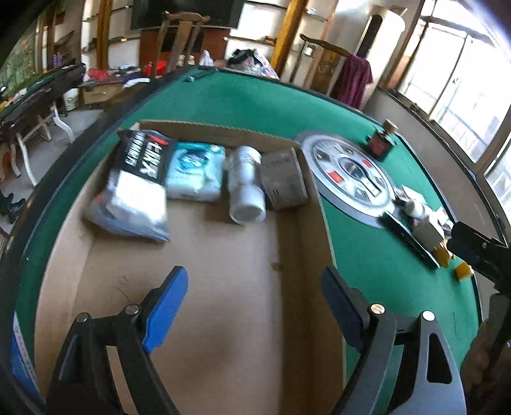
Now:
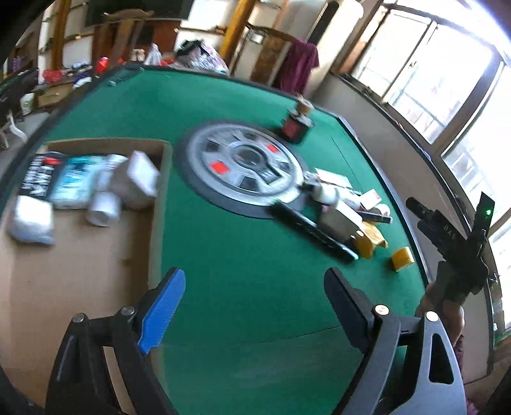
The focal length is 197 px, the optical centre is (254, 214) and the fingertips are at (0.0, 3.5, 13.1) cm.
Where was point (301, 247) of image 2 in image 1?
[405, 255]
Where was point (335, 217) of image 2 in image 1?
[427, 230]
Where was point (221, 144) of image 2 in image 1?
[330, 154]
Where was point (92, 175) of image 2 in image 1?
[216, 164]
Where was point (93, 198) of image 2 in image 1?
[233, 190]
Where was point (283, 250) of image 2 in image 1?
[396, 258]
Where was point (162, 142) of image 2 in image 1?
[294, 143]
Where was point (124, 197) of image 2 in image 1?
[273, 194]
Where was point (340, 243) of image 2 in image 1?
[429, 253]
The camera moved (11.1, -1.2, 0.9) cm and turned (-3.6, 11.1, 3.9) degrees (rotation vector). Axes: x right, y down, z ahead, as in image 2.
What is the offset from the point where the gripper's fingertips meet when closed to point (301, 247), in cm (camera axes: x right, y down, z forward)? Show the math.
Match in image 1: (405, 255)
Lens distortion: too large to triangulate
Depth ≈ 24.5 cm
Right of the camera ≈ 6.0 cm
Down from the camera ≈ 4.1 cm
Offset = (right, down, depth) − fingertips = (6.0, 4.1, 24.5) − (0.0, 3.5, 13.1) = (6.0, 0.6, 11.4) cm
Between the fingers? no
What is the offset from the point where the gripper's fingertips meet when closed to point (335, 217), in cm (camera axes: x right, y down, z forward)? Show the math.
Match in image 1: (427, 230)
Lens distortion: too large to triangulate
Depth ≈ 25.4 cm
Right of the camera ≈ 11.1 cm
Down from the camera ≈ 0.4 cm
Offset = (right, down, depth) − fingertips = (11.1, 0.4, 25.4) − (0.0, 3.5, 13.1) = (11.1, -3.1, 12.3) cm
Between the fingers? no
